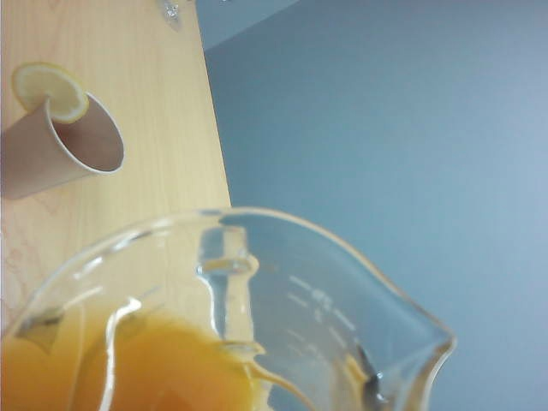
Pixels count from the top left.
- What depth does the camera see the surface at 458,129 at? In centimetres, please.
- ~153.8 centimetres
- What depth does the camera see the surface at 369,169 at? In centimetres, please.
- ~167.3 centimetres
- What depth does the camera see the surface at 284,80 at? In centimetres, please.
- ~211.3 centimetres
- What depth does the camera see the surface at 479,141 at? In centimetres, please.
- ~148.3 centimetres
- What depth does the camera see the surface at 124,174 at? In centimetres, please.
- ~48.1 centimetres
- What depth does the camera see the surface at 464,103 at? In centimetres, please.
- ~156.3 centimetres
